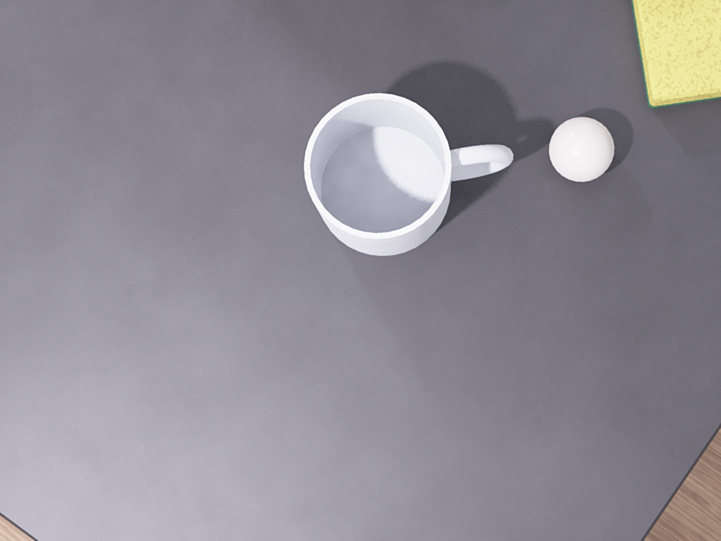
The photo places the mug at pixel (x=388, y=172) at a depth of 927 millimeters.
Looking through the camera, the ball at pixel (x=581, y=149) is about 889 millimeters away.
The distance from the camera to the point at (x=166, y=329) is 929 millimeters.
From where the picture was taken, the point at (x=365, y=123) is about 914 millimeters away.
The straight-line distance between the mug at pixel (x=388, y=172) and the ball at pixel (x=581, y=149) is 119 millimeters.
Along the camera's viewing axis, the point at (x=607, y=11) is 935 millimeters out.
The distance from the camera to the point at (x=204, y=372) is 925 millimeters.
